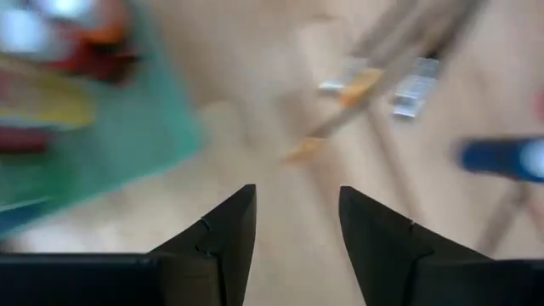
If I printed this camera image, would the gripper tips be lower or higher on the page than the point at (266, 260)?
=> Higher.
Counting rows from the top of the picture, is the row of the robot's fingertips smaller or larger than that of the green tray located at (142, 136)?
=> Larger.
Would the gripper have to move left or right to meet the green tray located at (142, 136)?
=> Left.
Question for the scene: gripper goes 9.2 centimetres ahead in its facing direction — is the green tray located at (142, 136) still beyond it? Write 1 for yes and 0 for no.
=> 1
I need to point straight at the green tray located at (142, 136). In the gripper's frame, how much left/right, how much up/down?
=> Left: 14.6 centimetres, down: 2.2 centimetres.
